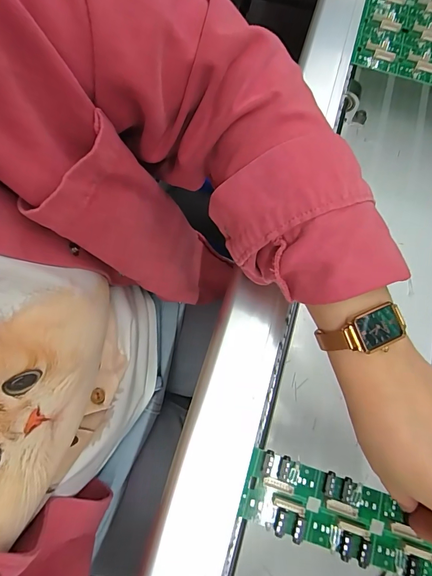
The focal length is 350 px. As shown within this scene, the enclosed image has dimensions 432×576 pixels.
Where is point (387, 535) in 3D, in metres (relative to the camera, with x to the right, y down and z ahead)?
(0.112, 0.158, 0.244)

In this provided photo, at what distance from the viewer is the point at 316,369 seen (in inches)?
14.51

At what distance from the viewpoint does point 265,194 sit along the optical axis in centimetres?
18.4

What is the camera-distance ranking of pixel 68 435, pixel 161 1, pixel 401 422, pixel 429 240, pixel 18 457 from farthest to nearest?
pixel 429 240 → pixel 68 435 → pixel 18 457 → pixel 401 422 → pixel 161 1

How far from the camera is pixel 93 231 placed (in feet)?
0.661

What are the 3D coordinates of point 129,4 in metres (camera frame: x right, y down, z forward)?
(-0.038, -0.127, 0.143)

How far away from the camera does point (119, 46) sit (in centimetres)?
14.7

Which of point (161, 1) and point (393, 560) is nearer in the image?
point (161, 1)

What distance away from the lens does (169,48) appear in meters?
0.162

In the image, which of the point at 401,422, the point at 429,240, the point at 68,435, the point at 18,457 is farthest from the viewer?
the point at 429,240

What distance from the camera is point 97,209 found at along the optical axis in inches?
7.66

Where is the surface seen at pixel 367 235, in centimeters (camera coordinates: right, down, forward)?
(8.5, -3.0, 18.8)

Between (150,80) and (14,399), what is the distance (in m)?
0.180

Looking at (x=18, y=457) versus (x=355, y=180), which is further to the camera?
(x=18, y=457)

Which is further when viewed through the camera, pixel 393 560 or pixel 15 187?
pixel 393 560

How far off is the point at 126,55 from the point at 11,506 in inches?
9.40

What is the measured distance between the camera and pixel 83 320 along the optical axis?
222 millimetres

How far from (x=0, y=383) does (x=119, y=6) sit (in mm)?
186

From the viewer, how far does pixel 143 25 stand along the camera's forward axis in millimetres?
149

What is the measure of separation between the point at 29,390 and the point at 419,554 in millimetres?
259

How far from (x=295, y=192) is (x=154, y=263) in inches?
5.23

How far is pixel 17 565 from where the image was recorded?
0.210 metres

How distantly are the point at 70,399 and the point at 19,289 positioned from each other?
0.250 ft
